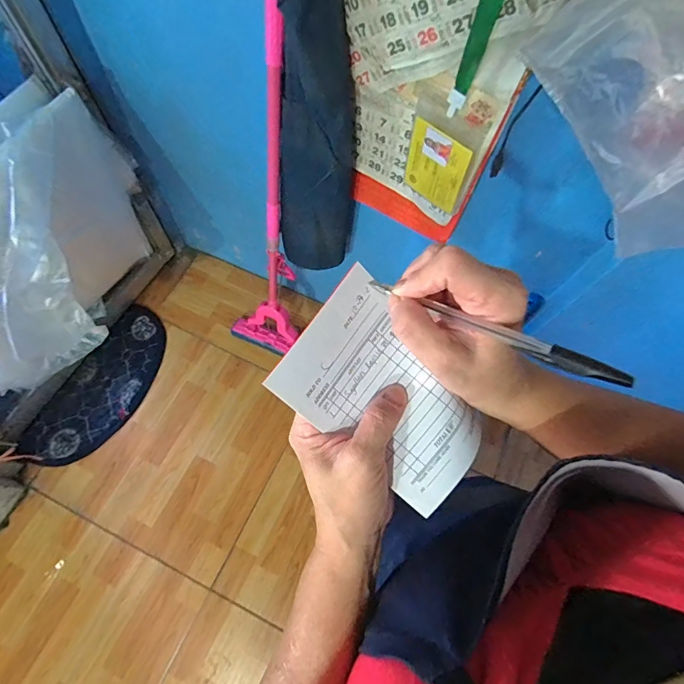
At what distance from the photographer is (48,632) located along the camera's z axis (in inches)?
47.49

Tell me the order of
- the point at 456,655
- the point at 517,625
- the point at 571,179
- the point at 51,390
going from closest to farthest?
1. the point at 456,655
2. the point at 517,625
3. the point at 571,179
4. the point at 51,390

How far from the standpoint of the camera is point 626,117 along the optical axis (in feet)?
1.394

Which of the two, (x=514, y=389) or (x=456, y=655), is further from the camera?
(x=514, y=389)

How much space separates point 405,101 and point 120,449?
128.7 centimetres

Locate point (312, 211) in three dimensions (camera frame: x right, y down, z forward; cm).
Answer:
(-6.5, -28.3, 93.9)

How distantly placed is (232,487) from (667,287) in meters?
1.213

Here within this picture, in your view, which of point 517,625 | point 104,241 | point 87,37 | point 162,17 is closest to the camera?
point 517,625

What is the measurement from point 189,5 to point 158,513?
1277mm

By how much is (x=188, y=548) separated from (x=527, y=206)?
1.264 metres

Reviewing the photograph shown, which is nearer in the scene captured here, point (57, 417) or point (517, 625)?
point (517, 625)

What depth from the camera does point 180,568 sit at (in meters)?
1.255

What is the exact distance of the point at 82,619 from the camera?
3.981 feet

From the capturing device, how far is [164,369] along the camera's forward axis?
1.487 m

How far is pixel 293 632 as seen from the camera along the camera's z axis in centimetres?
27.9

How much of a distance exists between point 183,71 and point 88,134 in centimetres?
27.0

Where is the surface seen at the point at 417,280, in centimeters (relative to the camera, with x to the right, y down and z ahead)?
(4.4, -3.6, 25.1)

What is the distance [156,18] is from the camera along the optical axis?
0.815m

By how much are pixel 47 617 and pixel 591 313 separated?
1625 mm

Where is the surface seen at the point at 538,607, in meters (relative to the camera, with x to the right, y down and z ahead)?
(0.103, 0.139, 0.227)

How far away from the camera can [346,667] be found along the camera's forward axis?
0.271 m

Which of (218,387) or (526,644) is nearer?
(526,644)

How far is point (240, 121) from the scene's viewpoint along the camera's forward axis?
983mm
